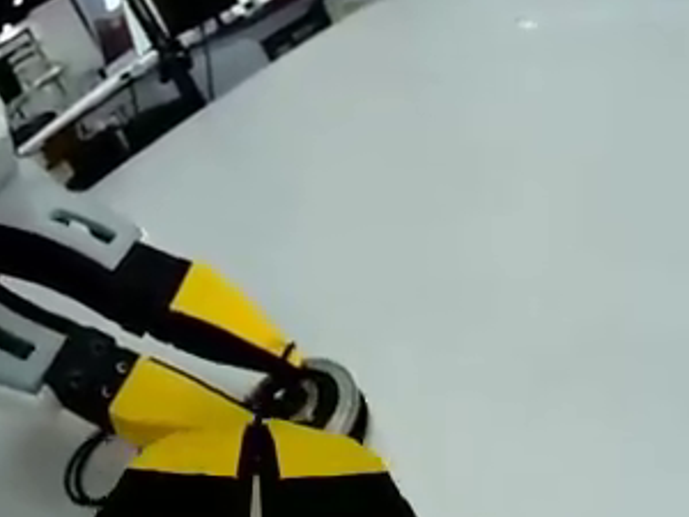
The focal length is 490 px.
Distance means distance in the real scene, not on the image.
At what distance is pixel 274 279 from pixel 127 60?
628 mm

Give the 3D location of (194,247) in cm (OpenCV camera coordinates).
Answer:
(-10.2, -0.7, 32.1)

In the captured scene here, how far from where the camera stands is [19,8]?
3284mm

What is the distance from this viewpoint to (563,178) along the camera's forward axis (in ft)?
0.728

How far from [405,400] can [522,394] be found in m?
0.040

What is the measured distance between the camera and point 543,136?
25.9 cm

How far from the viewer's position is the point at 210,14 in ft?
7.489

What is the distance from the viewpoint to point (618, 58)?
296 mm

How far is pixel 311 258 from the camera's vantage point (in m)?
0.256

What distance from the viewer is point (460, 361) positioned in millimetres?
165

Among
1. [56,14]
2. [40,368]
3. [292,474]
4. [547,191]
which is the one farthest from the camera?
[56,14]

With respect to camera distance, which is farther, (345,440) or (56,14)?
(56,14)

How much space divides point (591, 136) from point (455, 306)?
0.133m

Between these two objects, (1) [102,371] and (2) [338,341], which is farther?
(2) [338,341]

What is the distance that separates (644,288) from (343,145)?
260mm

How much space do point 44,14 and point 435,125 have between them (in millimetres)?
4743

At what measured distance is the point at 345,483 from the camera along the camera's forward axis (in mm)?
82

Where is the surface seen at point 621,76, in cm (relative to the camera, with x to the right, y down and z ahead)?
(19.2, -11.0, 27.3)

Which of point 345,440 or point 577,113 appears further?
point 577,113

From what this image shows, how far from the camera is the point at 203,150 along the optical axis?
1.701 feet

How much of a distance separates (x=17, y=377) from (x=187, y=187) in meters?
0.337

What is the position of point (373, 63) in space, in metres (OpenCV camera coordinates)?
(0.039, -0.224, 0.534)

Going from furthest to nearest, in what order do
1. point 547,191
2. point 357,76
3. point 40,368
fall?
point 357,76
point 547,191
point 40,368
